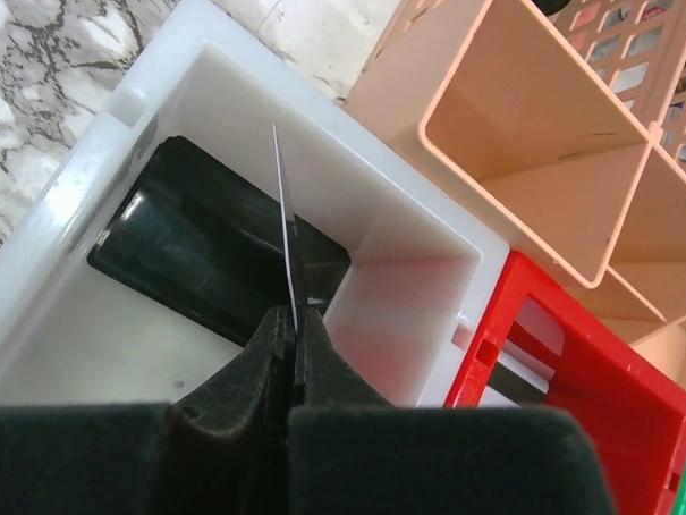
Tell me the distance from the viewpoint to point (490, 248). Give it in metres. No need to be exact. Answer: 0.16
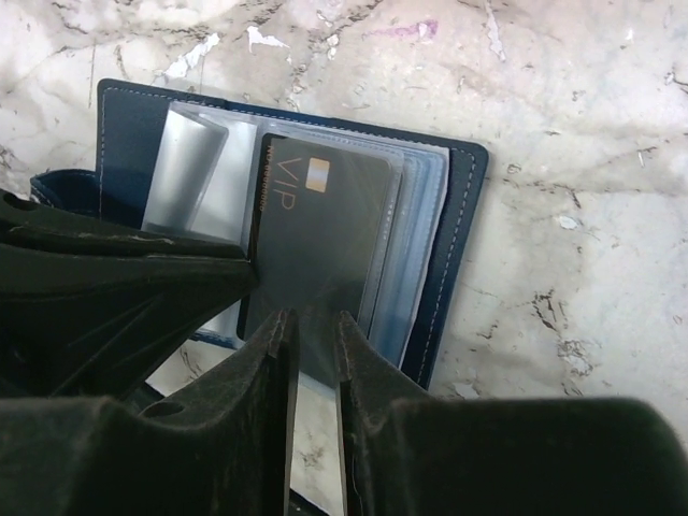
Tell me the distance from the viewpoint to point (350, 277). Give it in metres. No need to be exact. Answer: 0.17
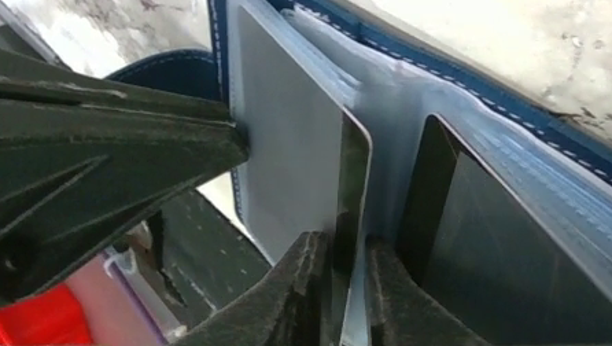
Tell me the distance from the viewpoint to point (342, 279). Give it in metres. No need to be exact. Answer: 0.15
